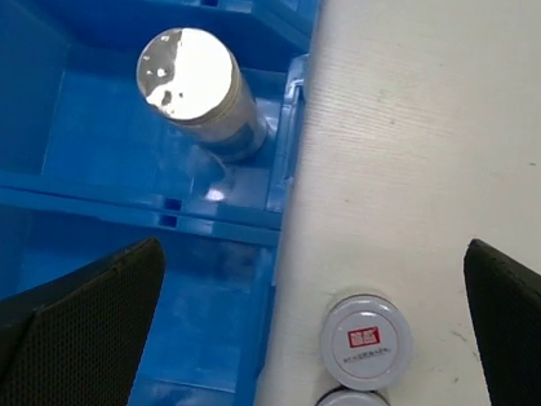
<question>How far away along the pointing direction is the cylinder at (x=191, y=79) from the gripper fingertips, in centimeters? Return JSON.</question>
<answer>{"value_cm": 15.6}</answer>
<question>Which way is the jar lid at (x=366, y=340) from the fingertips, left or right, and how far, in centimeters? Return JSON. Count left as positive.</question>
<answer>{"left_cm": -2.7}</answer>
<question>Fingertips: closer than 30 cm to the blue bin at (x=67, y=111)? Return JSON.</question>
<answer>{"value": false}</answer>
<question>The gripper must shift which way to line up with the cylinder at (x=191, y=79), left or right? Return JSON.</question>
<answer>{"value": "left"}</answer>
